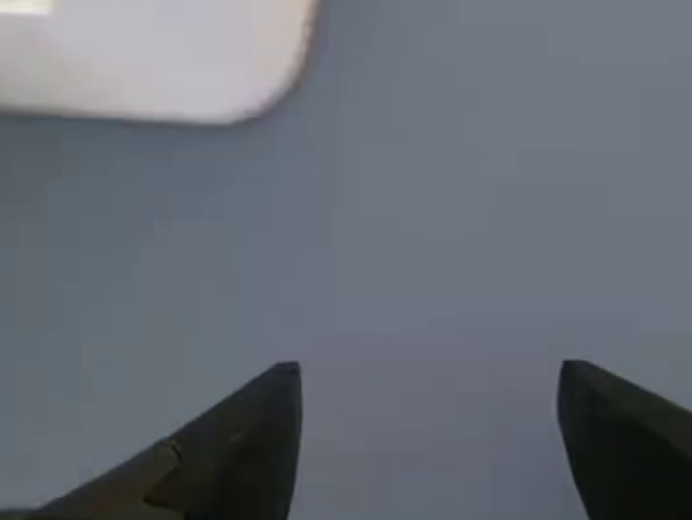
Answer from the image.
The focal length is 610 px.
The white bin seen at <101, 31> left of the gripper?
yes

How far past the fingertips, in the pointing direction, is the white bin seen at <101, 31>, in mm? Roughly is fine. Just the number.
42

